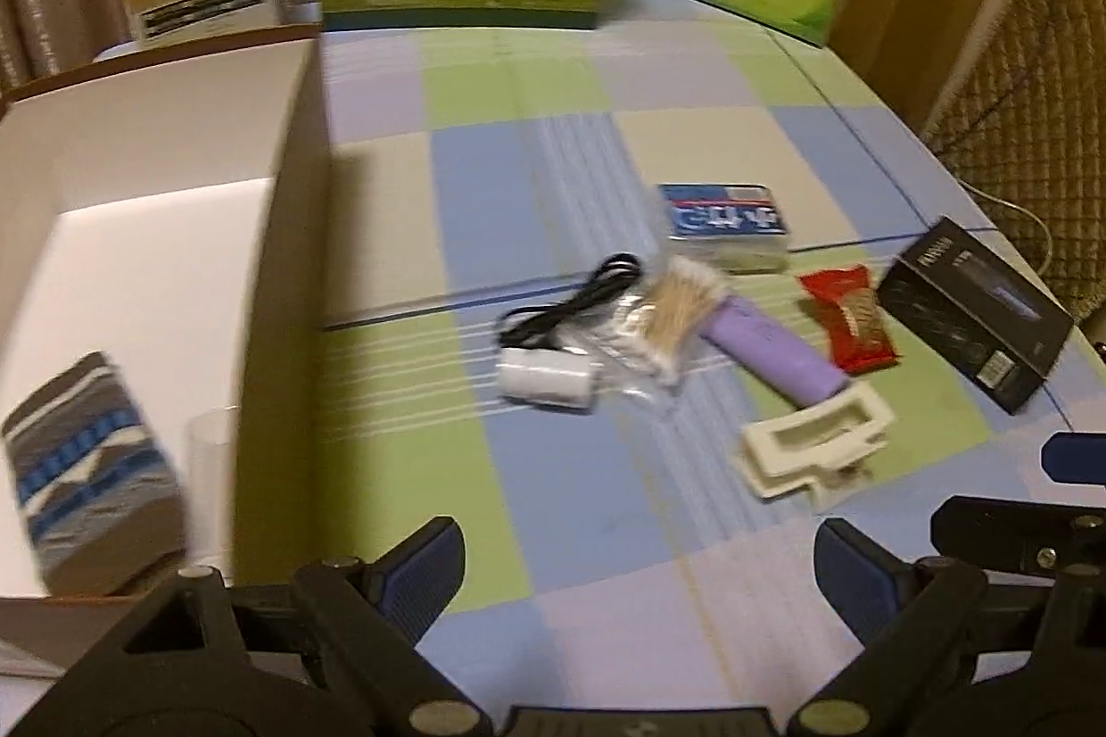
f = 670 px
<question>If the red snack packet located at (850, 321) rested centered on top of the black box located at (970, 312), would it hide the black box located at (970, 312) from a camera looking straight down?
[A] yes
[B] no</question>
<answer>[B] no</answer>
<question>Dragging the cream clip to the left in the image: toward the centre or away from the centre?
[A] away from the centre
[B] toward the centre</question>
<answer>[B] toward the centre</answer>
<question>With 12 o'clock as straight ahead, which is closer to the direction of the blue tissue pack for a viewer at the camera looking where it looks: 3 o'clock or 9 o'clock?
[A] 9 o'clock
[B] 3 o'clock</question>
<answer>[B] 3 o'clock</answer>
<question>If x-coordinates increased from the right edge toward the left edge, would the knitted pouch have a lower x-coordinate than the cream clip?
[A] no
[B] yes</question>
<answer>[A] no</answer>
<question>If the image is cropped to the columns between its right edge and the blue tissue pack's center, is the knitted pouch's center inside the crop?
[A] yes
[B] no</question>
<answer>[B] no</answer>
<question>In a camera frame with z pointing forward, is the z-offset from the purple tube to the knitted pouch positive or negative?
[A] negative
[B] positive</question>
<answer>[A] negative</answer>
